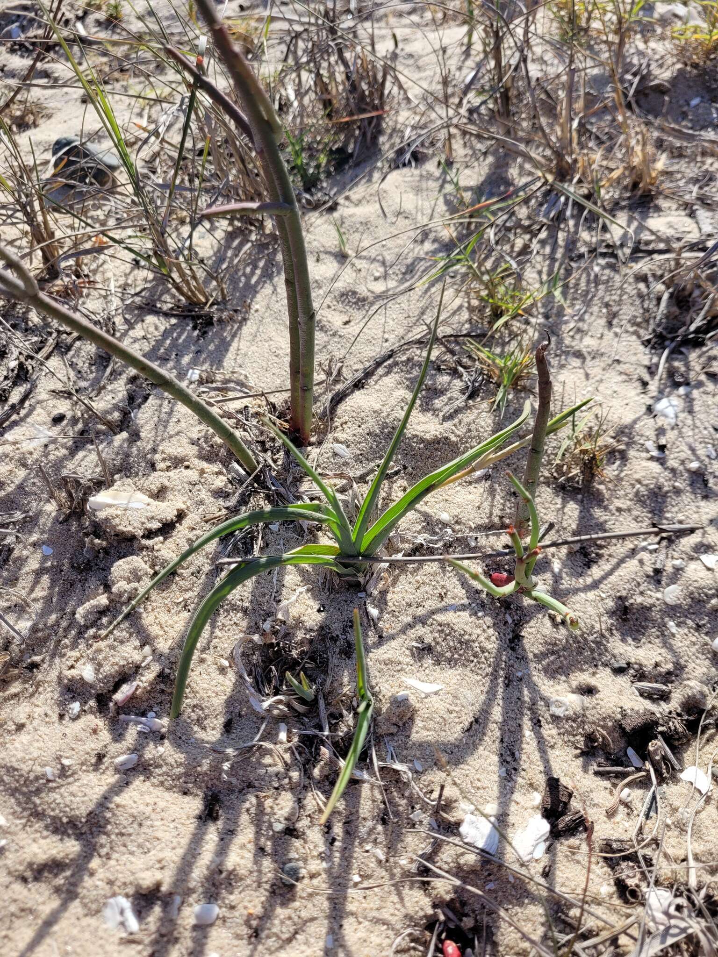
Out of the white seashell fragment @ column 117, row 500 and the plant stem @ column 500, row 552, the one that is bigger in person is the plant stem.
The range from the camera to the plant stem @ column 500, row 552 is 36 centimeters.
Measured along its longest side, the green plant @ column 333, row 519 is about 25 centimeters.
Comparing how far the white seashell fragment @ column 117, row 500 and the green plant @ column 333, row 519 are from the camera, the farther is the white seashell fragment.
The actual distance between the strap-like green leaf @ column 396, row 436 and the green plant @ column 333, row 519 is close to 5 centimeters.
